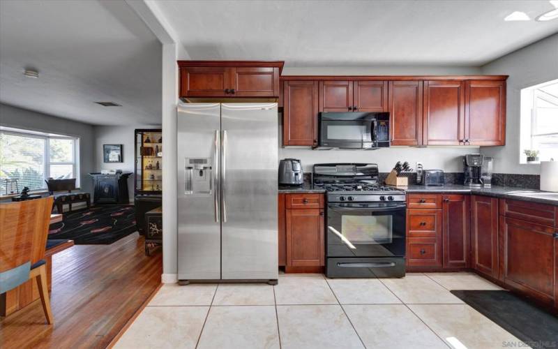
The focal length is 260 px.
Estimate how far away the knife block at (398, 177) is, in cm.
309.2
